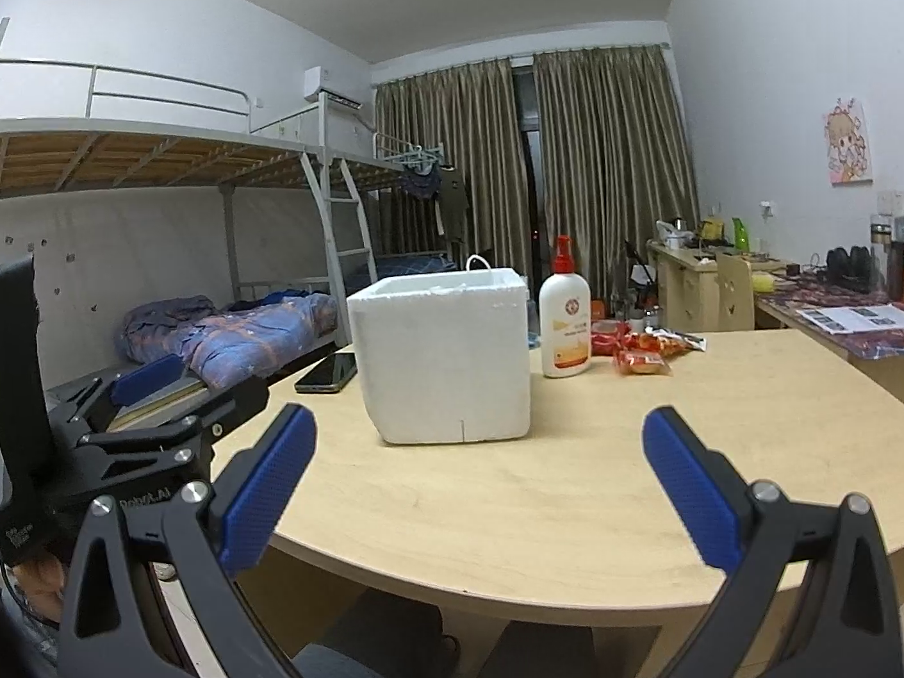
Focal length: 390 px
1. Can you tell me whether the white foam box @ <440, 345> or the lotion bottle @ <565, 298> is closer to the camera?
That's the white foam box.
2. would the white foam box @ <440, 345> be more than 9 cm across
Yes
